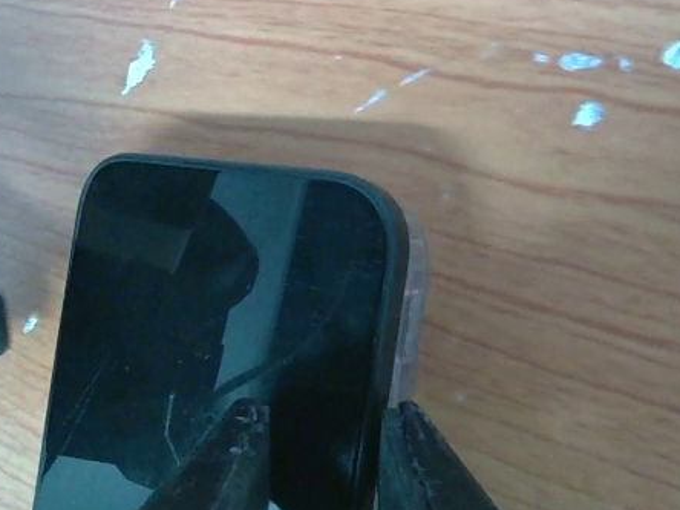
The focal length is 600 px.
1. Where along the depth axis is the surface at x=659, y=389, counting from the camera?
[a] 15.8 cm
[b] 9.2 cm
b
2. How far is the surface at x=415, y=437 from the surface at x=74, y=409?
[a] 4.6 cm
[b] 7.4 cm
b
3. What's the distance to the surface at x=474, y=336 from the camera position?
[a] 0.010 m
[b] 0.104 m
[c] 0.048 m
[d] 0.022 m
b
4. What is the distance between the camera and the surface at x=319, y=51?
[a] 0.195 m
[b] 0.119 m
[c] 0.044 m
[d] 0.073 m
b
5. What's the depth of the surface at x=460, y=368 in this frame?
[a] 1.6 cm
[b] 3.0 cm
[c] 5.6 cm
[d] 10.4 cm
d
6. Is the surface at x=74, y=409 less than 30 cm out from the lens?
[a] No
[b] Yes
b
